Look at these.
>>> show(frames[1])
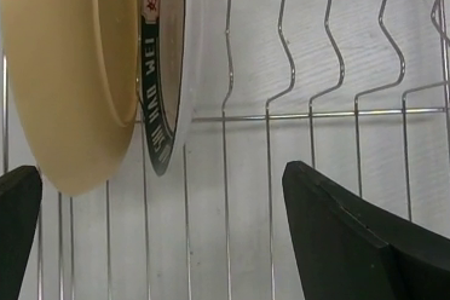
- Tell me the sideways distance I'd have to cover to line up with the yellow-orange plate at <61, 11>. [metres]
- left: 0.042 m
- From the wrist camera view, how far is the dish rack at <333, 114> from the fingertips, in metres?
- 0.227 m
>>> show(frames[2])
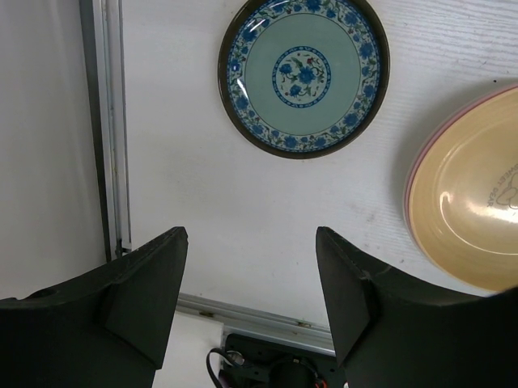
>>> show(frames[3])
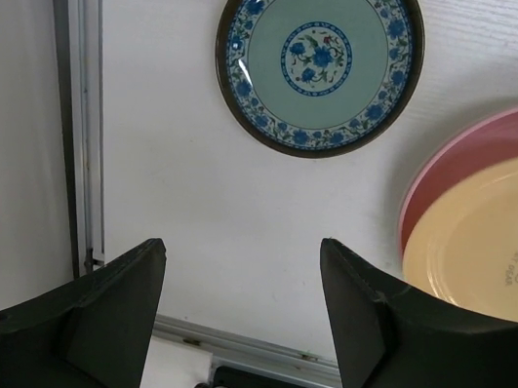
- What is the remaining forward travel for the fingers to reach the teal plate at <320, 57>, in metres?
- 0.186 m
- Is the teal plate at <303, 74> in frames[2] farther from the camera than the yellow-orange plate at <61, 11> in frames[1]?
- yes
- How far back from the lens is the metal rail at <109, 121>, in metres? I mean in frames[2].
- 0.361 m
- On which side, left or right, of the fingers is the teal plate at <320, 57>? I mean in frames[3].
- right
